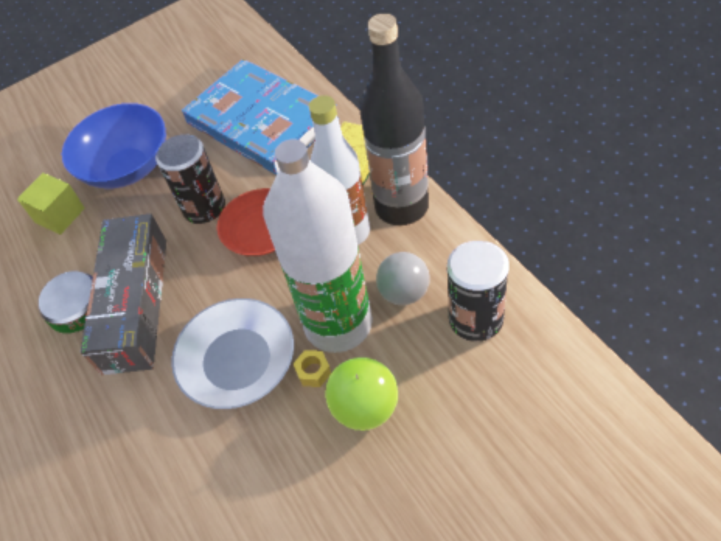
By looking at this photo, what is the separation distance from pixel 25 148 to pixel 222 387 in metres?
0.604

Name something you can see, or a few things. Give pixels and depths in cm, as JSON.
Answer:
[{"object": "book", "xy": [254, 112], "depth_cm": 113.2}, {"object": "ball", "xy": [403, 279], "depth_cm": 88.4}, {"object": "can", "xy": [66, 302], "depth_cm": 95.6}, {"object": "bottle", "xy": [317, 251], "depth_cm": 73.4}]

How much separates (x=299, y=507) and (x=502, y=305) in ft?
1.059

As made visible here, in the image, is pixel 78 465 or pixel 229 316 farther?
pixel 229 316

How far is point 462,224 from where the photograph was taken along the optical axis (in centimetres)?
99.6

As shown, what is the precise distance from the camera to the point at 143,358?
0.896 m

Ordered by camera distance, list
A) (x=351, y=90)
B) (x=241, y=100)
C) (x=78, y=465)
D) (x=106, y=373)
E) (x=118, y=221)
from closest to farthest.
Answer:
(x=78, y=465), (x=106, y=373), (x=118, y=221), (x=241, y=100), (x=351, y=90)

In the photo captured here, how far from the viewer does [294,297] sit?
83.4 centimetres

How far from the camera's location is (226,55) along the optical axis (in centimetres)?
126.7

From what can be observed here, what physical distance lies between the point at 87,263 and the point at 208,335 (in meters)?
0.242

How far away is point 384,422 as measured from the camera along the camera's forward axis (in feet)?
2.695

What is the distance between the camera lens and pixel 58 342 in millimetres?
962

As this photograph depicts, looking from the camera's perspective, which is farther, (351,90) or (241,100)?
(351,90)

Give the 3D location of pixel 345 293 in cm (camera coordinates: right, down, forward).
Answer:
(-1.7, 2.5, 81.1)

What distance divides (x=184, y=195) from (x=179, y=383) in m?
0.269

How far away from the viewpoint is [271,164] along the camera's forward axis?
107.4cm

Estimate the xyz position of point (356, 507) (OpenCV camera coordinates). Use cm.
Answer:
(-0.4, 25.8, 79.4)

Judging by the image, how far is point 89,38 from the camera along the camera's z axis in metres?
2.602
